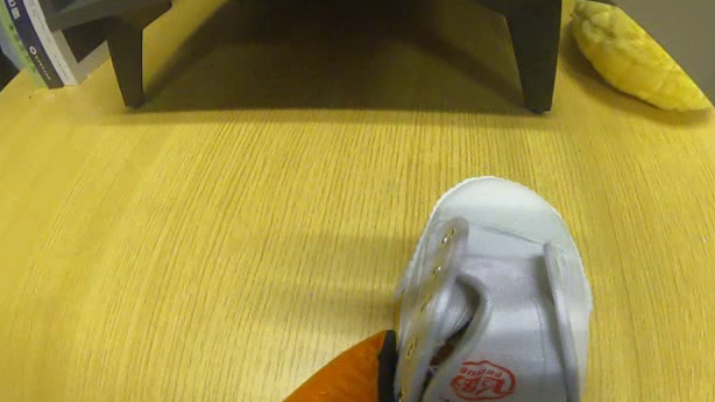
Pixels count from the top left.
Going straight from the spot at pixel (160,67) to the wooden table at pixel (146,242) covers 23.6 centimeters.
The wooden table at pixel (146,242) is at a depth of 20.3 centimeters.
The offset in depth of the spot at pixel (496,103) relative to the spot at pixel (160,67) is -7.3 centimeters.
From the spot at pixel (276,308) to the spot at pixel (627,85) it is 32.5 centimeters.
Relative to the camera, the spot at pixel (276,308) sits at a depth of 17.5 centimeters.
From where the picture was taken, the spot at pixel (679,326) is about 13.7 centimeters away.
